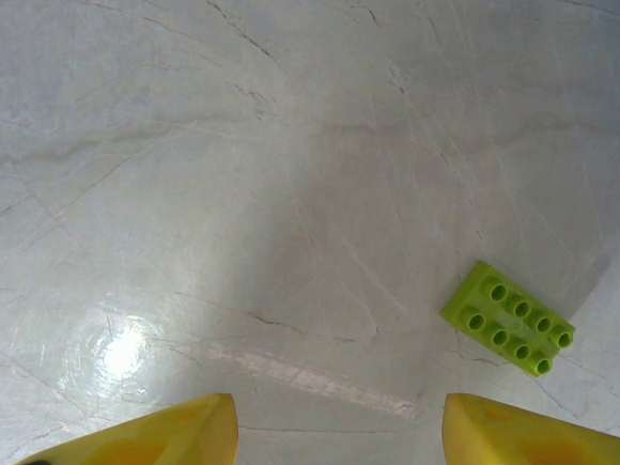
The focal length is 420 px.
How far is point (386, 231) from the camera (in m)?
0.176
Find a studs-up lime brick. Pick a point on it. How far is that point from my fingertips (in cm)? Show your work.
Where the fingertips would meet: at (339, 416), depth ~ 9.3 cm
Studs-up lime brick: at (490, 309), depth ~ 18.8 cm
Forward = object depth - fingertip depth = 18.8 - 9.3 = 9.5 cm
Right of the fingertips ~ 6.9 cm
Down from the fingertips ~ -1.2 cm
Distance = sqrt(forward**2 + right**2 + down**2) = sqrt(9.5**2 + 6.9**2 + (-1.2)**2) = 11.8 cm
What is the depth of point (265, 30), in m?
0.144
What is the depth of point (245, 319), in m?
0.173
